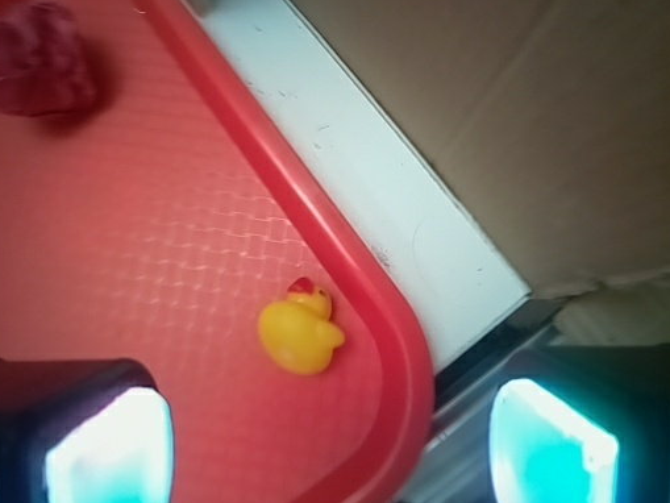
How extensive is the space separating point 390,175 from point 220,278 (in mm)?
89

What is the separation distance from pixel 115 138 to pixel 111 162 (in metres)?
0.012

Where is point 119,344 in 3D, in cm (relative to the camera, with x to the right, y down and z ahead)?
(-9.4, 4.1, 18.5)

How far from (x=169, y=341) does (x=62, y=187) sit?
0.089 metres

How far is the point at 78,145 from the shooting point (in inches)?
7.75

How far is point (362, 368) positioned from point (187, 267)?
88 millimetres

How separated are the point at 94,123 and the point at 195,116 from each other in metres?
0.050

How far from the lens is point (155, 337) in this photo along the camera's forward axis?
186mm

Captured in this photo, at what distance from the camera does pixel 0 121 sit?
196mm

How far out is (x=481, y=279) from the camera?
0.194 metres

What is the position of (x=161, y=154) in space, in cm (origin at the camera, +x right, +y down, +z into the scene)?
(-8.1, -4.5, 19.8)

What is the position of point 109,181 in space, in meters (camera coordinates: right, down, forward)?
(-0.105, -0.033, 0.195)

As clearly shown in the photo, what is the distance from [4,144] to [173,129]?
0.085 m

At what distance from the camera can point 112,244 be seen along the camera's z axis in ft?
0.628

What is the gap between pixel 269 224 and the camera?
0.195 metres

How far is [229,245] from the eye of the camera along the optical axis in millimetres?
193

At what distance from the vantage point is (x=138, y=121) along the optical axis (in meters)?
0.200

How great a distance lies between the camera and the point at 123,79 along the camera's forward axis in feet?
0.664
